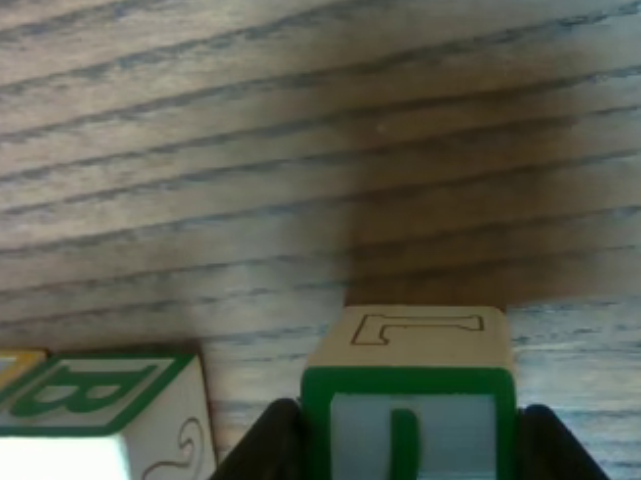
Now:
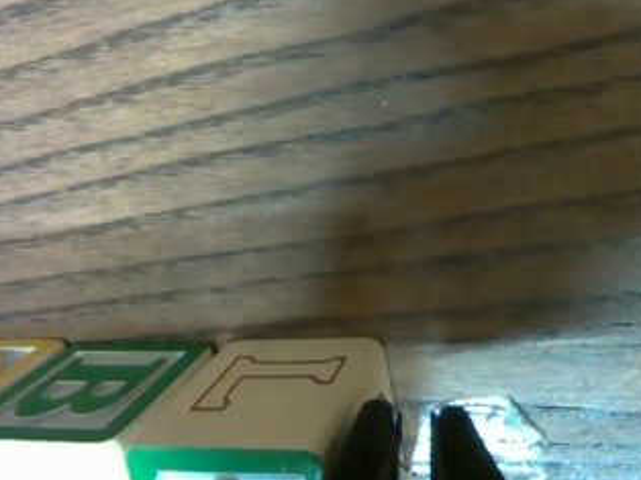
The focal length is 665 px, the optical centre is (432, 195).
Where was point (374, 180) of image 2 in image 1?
[366, 198]
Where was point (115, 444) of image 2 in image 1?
[118, 439]
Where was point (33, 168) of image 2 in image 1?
[31, 180]
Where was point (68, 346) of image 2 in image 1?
[50, 355]
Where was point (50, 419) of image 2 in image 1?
[48, 419]
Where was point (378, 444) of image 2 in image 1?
on the gripper
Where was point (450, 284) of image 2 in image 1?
[431, 295]
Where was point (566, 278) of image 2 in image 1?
[536, 289]
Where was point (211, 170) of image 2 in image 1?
[211, 185]
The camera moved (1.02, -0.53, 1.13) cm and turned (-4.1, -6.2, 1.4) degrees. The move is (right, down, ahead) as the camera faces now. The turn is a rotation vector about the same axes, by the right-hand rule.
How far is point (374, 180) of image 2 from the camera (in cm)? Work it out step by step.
Match in image 1: (366, 198)
Lens distortion: small
With the camera's turn undone = (366, 198) rotated by (4.1, 6.2, -1.4) degrees = (438, 151)
Parallax in x = 438 - 374 = 64 px
Pixels from centre = 438 - 432 = 6 px
Depth = (focal length · move right - pixels from centre · move ahead) / parallax = (665 · 1.02 - 6 · 1.13) / 64 = (678.3 - 6.78) / 64 = 671.52 / 64 = 10.5 cm
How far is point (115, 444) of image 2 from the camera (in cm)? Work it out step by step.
Match in image 1: (118, 439)
Lens distortion: small
With the camera's turn undone = (118, 439) rotated by (4.1, 6.2, -1.4) degrees = (213, 383)
Parallax in x = 213 - 115 = 98 px
Pixels from centre = 213 - 432 = -219 px
Depth = (focal length · move right - pixels from centre · move ahead) / parallax = (665 · 1.02 - (-219) · 1.13) / 98 = (678.3 - (-247.47)) / 98 = 925.77 / 98 = 9.4 cm
